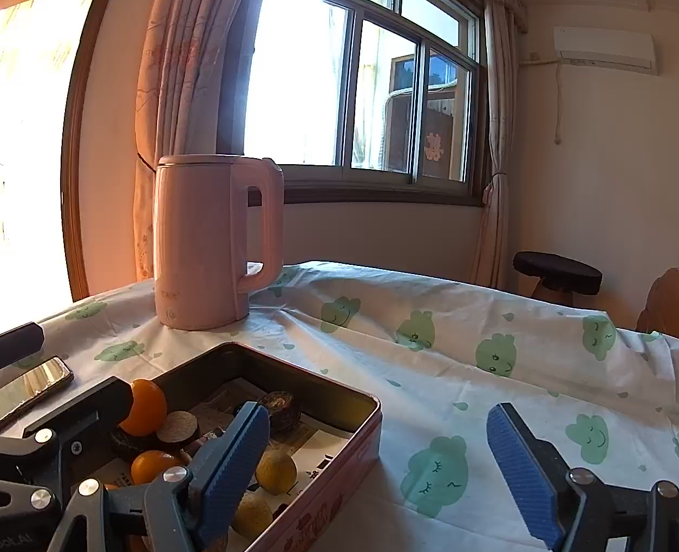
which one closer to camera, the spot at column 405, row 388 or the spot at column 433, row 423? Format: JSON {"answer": "spot at column 433, row 423"}
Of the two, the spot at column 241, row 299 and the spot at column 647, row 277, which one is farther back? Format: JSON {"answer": "spot at column 647, row 277"}
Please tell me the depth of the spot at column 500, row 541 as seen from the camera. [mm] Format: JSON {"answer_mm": 126}
